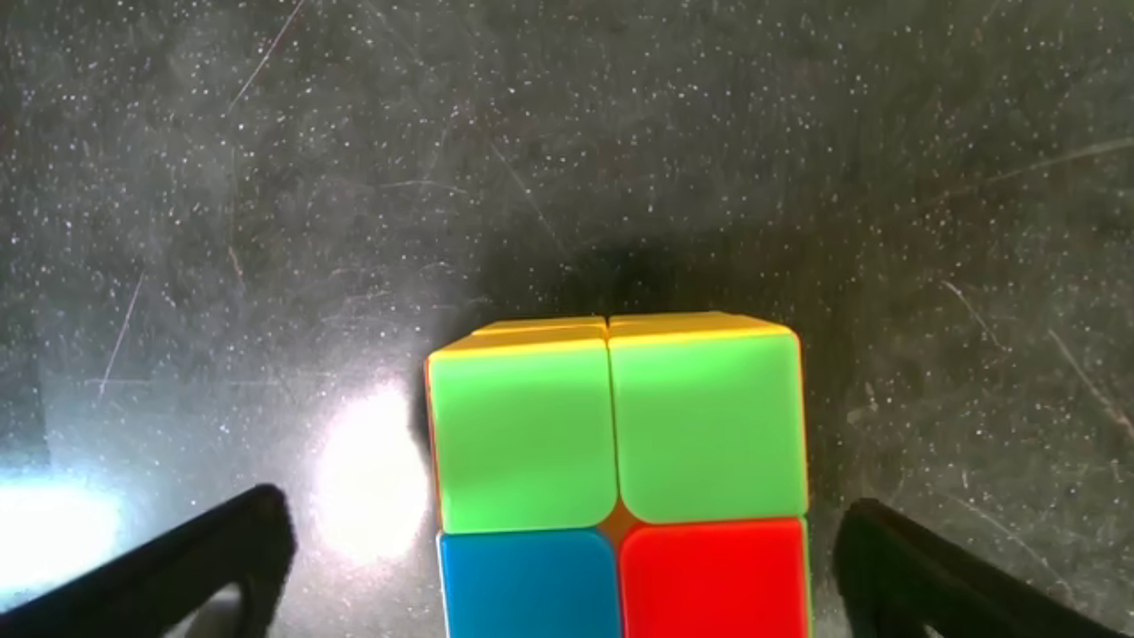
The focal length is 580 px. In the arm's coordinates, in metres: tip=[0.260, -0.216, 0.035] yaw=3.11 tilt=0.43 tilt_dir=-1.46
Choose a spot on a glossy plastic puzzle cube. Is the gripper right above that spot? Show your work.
Glossy plastic puzzle cube: at (617, 470)
Where the gripper would land: (565, 502)
Gap right in the image ~ 0.008 m
Gap up in the image ~ 0.012 m
Image right, in the arm's axes = (cos(yaw), sin(yaw)) = (cos(3.11), sin(3.11)) = (-1.000, 0.032)
Image up, in the arm's axes = (-sin(yaw), cos(yaw)) = (-0.032, -1.000)
Move = gap right * image right + gap up * image up = 0.008 * (-1.000, 0.032) + 0.012 * (-0.032, -1.000) = (-0.008, -0.012) m
Target = tip + move = (0.260, -0.216) + (-0.008, -0.012) = (0.252, -0.228) m
Length of the move = sqrt((-0.008)**2 + (-0.012)**2) = 0.014 m
Lined up (within 0.02 m)? 0.014 < 0.02, so yes
